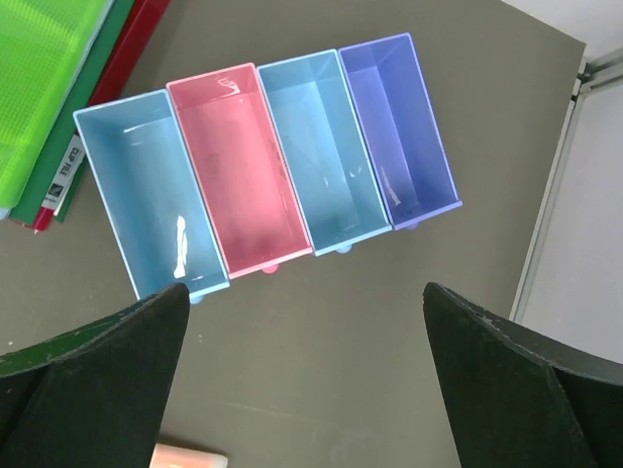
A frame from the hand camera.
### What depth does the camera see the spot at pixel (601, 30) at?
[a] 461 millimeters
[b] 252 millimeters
a

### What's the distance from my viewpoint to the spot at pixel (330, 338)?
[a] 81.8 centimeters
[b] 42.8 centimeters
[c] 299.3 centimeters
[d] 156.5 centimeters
b

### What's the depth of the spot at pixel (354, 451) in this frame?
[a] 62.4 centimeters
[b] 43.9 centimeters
b

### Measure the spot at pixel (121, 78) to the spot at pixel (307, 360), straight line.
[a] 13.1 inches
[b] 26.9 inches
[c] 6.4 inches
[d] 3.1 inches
a

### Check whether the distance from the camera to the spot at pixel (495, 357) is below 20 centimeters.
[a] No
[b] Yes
b

